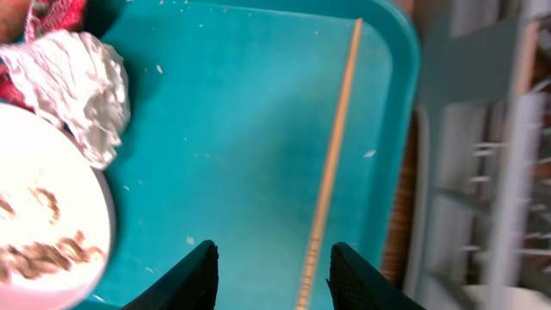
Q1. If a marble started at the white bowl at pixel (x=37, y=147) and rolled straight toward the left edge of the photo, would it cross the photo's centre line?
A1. no

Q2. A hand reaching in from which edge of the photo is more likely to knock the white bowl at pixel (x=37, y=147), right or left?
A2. left

